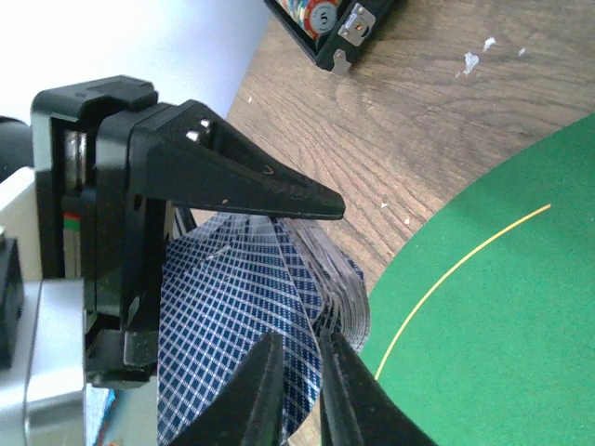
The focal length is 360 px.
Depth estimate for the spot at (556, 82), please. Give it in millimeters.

about 200 millimetres

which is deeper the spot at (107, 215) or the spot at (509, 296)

the spot at (509, 296)

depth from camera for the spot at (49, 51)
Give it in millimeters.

about 478 millimetres

